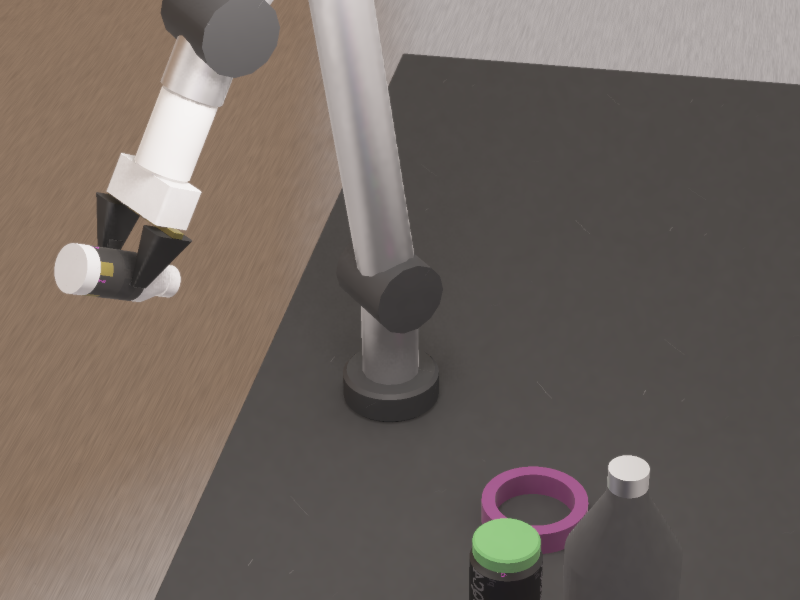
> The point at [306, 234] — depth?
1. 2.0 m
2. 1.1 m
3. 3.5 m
3. 3.5 m
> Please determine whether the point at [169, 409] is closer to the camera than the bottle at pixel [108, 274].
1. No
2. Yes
1. No
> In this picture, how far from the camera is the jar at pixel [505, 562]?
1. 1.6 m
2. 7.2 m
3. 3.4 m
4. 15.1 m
1. 1.6 m
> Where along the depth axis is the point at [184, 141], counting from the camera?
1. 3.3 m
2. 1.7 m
2. 1.7 m
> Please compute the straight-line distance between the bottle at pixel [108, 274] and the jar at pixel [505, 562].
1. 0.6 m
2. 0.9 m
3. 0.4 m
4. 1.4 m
3. 0.4 m
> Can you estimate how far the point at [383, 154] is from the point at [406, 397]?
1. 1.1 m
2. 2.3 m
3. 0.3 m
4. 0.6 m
3. 0.3 m
